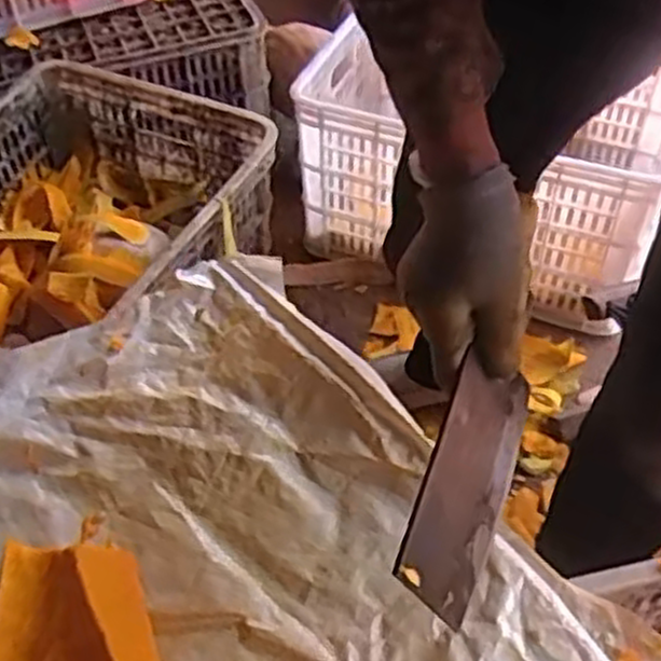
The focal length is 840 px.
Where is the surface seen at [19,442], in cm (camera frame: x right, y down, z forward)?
(-23.6, 8.4, 64.8)

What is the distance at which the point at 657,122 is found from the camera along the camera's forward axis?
131.6 centimetres

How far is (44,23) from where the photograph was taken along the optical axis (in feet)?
4.209

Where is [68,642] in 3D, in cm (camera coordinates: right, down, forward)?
(-15.9, 18.8, 52.0)

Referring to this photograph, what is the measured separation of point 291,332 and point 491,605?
278mm

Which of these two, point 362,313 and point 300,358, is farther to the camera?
point 362,313

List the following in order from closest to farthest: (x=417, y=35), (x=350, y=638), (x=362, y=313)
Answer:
(x=417, y=35)
(x=350, y=638)
(x=362, y=313)

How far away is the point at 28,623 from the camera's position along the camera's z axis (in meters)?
0.524

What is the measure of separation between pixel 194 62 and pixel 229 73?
0.198 feet

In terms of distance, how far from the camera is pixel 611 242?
3.622 ft

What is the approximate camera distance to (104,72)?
115.8cm

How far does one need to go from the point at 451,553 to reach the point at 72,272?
652 millimetres

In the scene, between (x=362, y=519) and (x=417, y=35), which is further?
(x=362, y=519)

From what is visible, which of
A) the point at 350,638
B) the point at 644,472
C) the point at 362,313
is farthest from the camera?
the point at 362,313

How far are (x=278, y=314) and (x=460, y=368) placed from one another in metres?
0.265

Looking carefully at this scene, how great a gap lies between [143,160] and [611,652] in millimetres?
952

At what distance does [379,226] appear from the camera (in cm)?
126.4

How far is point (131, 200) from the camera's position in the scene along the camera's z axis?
4.158ft

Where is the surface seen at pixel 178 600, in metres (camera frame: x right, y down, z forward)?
(-0.103, 0.182, 0.578)

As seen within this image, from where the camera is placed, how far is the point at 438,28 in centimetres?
46.5

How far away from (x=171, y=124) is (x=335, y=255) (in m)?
0.316

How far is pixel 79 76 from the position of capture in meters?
1.198

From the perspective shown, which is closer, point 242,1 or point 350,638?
point 350,638
